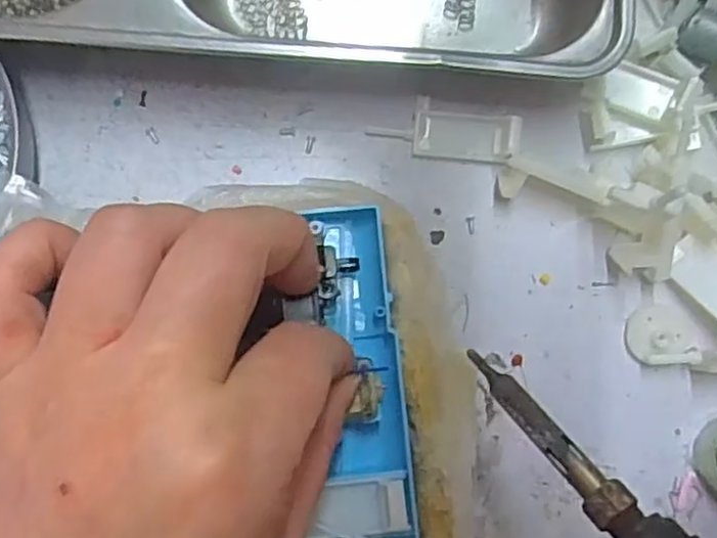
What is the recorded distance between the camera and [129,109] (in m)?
0.282

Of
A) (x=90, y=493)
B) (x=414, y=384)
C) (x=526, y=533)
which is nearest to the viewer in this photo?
(x=90, y=493)

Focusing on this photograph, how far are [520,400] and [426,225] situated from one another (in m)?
0.096

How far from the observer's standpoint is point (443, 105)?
28.2 centimetres

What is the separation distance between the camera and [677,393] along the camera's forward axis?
0.890 ft

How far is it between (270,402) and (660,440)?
0.595ft

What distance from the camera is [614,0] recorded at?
0.249 metres

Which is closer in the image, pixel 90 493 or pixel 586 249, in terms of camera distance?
pixel 90 493

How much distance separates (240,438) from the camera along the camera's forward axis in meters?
0.147

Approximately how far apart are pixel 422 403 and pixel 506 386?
0.112ft

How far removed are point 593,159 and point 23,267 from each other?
0.701 ft

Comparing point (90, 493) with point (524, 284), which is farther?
point (524, 284)

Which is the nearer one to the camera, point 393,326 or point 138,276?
point 138,276

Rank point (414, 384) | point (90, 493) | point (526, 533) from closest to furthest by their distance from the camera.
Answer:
point (90, 493) < point (414, 384) < point (526, 533)

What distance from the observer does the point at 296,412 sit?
0.159 meters

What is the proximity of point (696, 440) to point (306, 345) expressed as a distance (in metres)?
0.177

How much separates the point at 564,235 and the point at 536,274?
0.76 inches

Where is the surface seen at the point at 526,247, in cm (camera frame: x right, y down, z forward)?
(6.7, -0.9, 27.8)

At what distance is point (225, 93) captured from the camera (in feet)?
0.927

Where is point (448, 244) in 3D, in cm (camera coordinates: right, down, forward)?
(3.6, -1.0, 27.8)

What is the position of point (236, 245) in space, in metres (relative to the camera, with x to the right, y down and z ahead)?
(-0.028, -0.005, 0.160)

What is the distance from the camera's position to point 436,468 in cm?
22.6

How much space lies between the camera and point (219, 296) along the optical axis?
15.6cm
